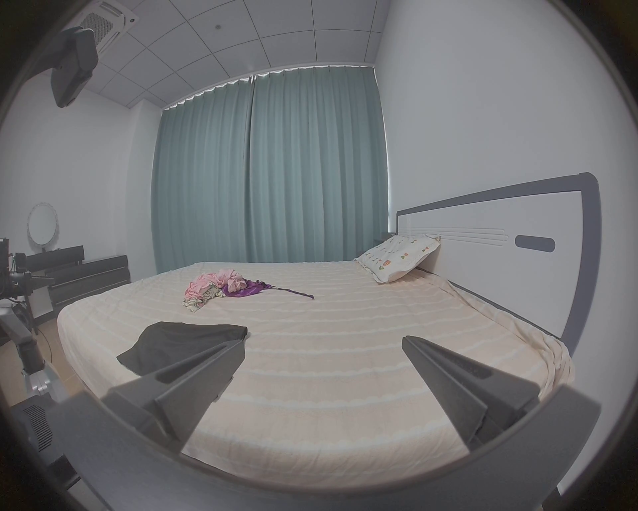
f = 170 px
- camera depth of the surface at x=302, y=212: 183.5 centimeters.
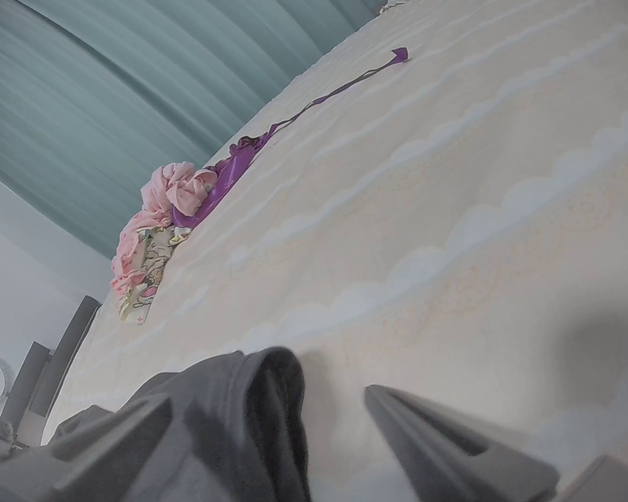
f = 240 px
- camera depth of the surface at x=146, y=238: 37.2 centimeters.
